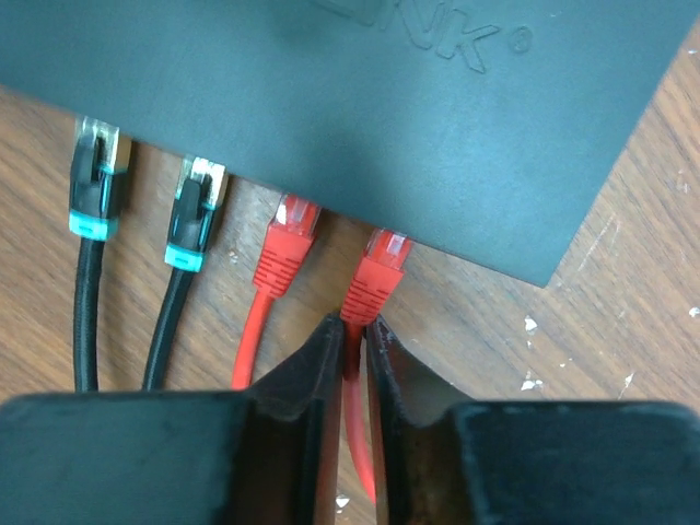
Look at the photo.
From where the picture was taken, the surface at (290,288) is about 14.7 centimetres away.
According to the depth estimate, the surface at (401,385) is 8.7 centimetres from the camera.
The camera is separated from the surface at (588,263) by 14.4 centimetres.
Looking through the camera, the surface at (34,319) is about 15.2 centimetres away.
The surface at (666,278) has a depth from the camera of 14.6 centimetres.
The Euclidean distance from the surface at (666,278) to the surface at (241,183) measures 14.6 centimetres.
